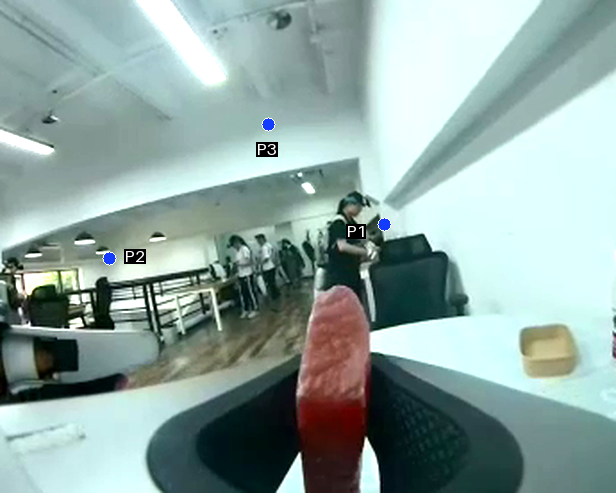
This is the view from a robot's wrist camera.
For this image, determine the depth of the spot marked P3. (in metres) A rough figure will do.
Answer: approximately 3.4 meters
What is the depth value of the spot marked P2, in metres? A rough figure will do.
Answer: approximately 5.5 meters
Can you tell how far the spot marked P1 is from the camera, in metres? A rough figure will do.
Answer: approximately 3.4 meters
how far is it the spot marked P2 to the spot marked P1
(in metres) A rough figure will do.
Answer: approximately 5.9 meters
